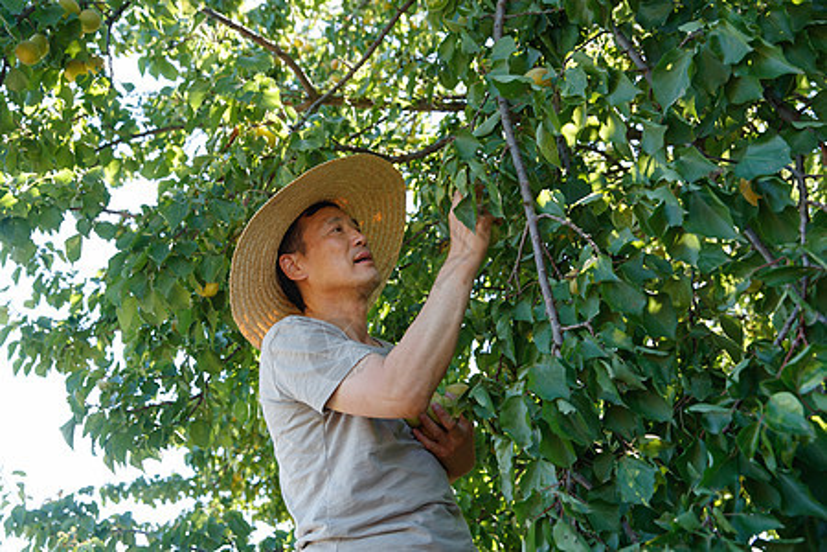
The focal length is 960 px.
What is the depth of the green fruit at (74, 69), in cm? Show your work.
Edges: (64, 76), (86, 64)
True size ≈ 8.1 cm
Size in the image = √((86 - 64)² + (76 - 64)²) = 25 px
Depth = focal length · true size / size in the image = 960 · 8.1 / 25 = 311.0 cm
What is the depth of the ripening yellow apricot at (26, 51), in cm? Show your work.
Edges: (14, 51), (40, 51)
True size ≈ 7.6 cm
Size in the image = 40 - 14 = 26 px
Depth = focal length · true size / size in the image = 960 · 7.6 / 26 = 280.6 cm
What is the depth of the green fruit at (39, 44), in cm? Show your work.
Edges: (34, 34), (46, 54)
True size ≈ 6.8 cm
Size in the image = √((46 - 34)² + (54 - 34)²) = 23 px
Depth = focal length · true size / size in the image = 960 · 6.8 / 23 = 283.8 cm
